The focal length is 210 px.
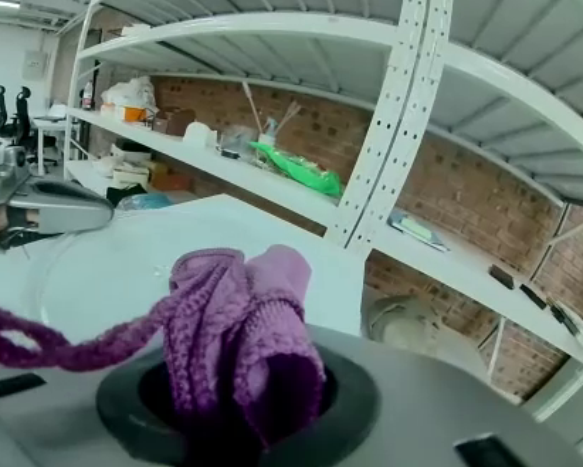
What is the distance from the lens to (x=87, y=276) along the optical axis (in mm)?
125

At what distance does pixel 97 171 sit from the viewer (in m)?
1.044

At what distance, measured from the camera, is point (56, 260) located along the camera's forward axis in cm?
11.7

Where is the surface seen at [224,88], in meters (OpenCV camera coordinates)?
(-0.395, -0.938, 1.148)

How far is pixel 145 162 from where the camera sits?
1.254 metres

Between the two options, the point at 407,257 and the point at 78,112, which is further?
the point at 78,112

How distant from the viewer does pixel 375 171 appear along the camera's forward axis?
43.8 cm

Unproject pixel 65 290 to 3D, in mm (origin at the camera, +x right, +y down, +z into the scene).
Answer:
(-166, 49, 105)

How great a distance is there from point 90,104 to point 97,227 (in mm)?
1677

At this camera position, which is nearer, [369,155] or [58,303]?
[58,303]

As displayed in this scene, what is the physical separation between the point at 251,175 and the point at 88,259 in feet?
1.445

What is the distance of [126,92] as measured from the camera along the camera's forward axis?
97.6cm

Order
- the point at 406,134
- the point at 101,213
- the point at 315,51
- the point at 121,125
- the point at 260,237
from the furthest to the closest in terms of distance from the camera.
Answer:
the point at 121,125
the point at 315,51
the point at 406,134
the point at 260,237
the point at 101,213

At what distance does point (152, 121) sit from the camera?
2.268 feet

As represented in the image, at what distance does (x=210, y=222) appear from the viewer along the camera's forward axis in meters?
0.294

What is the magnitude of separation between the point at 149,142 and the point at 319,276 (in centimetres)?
76.3

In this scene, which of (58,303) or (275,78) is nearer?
(58,303)

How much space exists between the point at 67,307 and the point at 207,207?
0.256 meters

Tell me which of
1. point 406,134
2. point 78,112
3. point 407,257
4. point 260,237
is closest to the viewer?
point 260,237

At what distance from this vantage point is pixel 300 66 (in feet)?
2.426

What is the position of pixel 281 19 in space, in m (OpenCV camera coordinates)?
(0.006, -0.524, 0.386)

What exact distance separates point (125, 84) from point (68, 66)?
10.451 ft

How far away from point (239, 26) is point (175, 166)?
1292 millimetres
